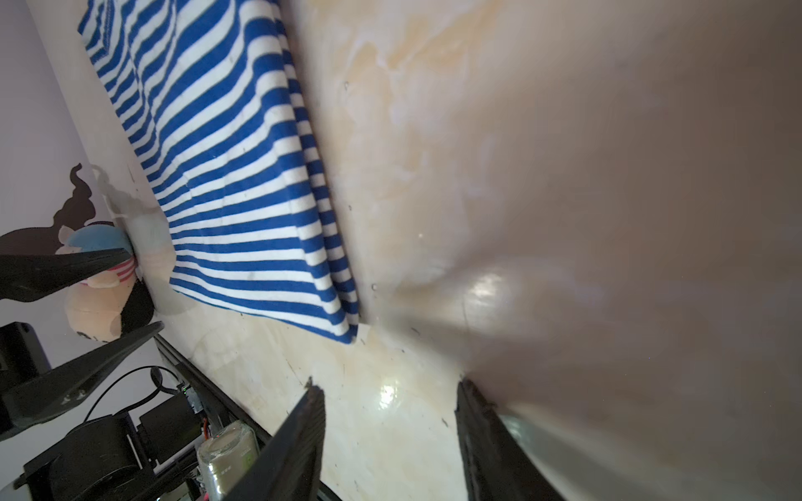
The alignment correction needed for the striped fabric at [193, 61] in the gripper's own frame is 8cm left and 10cm up.
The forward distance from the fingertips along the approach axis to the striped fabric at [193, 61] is 8cm.
